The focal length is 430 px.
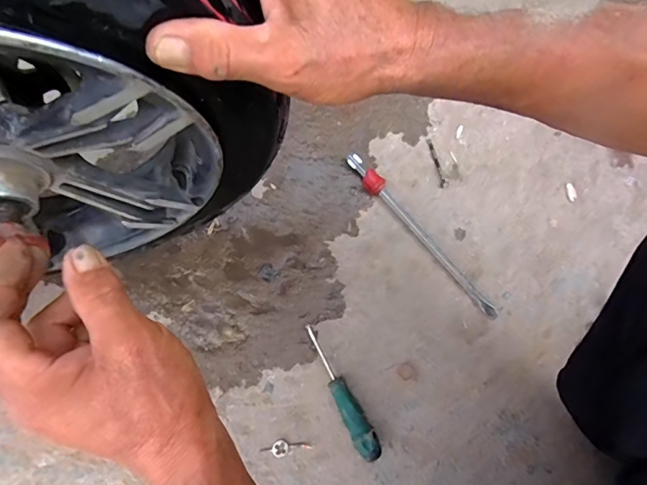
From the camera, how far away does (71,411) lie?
196mm

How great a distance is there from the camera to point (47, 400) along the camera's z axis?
19.5 cm

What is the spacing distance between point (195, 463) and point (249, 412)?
0.314 meters

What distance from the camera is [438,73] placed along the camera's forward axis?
0.216 metres

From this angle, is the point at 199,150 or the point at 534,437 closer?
the point at 199,150

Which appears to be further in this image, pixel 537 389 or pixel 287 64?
pixel 537 389

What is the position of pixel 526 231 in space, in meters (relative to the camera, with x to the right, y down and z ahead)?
(0.265, -0.015, 0.562)

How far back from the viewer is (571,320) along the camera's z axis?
0.542 m

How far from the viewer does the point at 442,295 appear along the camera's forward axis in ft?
1.781

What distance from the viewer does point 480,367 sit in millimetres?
526

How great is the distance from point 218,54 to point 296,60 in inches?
1.38

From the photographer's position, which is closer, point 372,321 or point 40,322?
point 40,322

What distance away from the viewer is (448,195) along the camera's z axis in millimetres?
570

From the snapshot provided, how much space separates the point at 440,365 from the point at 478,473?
0.128 metres

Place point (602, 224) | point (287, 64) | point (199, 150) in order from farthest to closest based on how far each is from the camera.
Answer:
point (602, 224) → point (199, 150) → point (287, 64)

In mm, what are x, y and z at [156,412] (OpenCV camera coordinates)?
(-80, 82, 207)

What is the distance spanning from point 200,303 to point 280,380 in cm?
13.8

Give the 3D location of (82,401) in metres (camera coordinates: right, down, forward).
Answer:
(-0.111, 0.073, 0.197)

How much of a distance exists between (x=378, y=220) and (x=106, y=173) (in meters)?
0.339

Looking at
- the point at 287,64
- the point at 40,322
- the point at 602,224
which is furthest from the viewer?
the point at 602,224

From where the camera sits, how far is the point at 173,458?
21.2 centimetres

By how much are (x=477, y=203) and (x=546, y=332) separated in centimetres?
18.3

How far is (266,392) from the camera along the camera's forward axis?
0.518 metres
